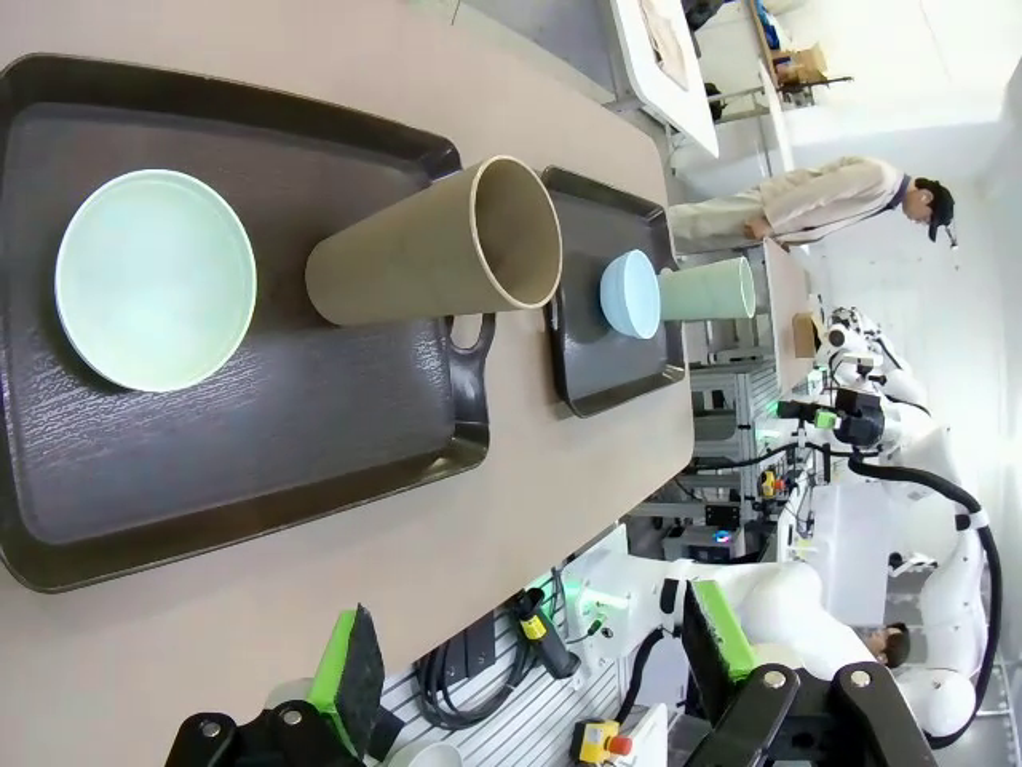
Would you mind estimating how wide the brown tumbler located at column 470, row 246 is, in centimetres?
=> Approx. 7.3 cm.
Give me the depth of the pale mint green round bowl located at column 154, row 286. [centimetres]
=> Approx. 27.9 cm.
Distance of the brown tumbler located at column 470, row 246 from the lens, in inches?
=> Approx. 11.2 in.
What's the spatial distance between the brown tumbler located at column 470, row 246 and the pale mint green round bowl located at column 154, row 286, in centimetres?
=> Approx. 17.8 cm.
